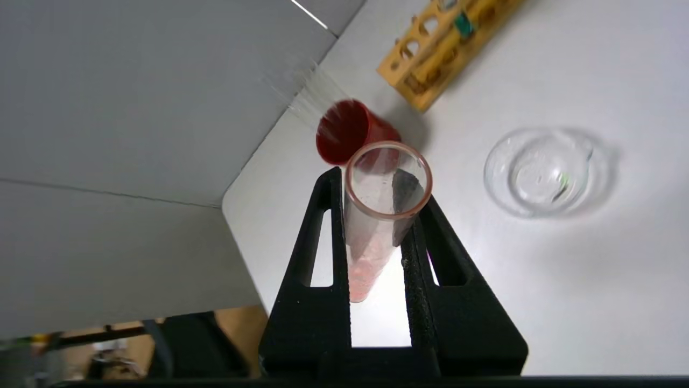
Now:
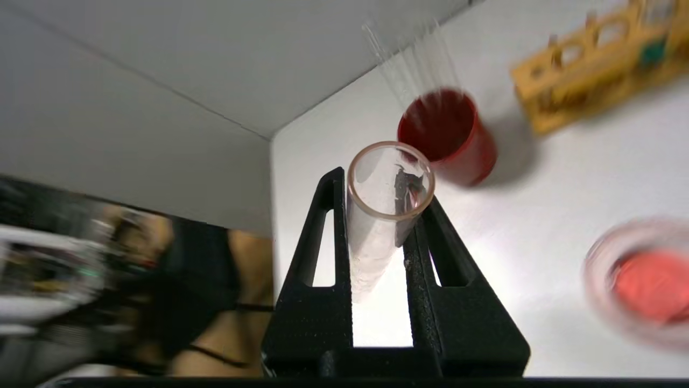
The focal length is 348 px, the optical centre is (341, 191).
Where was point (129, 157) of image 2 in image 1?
[92, 274]
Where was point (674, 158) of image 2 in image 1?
[510, 89]
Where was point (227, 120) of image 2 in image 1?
[175, 202]
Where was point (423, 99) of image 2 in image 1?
[326, 116]
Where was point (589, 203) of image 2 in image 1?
[474, 143]
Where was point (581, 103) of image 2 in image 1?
[439, 77]
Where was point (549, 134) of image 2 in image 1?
[429, 107]
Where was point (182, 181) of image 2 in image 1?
[151, 279]
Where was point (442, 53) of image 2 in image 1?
[331, 80]
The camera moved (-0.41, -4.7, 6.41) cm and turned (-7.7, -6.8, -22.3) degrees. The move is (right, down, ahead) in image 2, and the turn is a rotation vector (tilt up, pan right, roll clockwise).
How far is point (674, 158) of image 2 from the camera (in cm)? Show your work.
In image 1: (510, 89)
Lens distortion: small
Without the rotation = (510, 89) rotated by (7.7, 6.8, 22.3) degrees = (611, 118)
Shift in x = 611 - 674 = -63 px
Pixels from centre = 611 - 341 = 270 px
Depth = (focal length * move right - pixels from centre * move ahead) / shift = (348 * (-0.41) - 270 * 6.41) / (-63) = (-142.68 - 1730.7) / (-63) = -1873.38 / (-63) = 29.7 cm
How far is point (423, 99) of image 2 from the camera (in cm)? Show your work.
In image 1: (326, 116)
Lens distortion: small
Without the rotation = (326, 116) rotated by (7.7, 6.8, 22.3) degrees = (407, 74)
Shift in y = 74 - 99 = -25 px
Pixels from centre = 74 - 191 = -117 px
Depth = (focal length * move down - pixels from centre * move ahead) / shift = (348 * (-4.7) - (-117) * 6.41) / (-25) = (-1635.6 - (-749.97)) / (-25) = -885.63 / (-25) = 35.4 cm
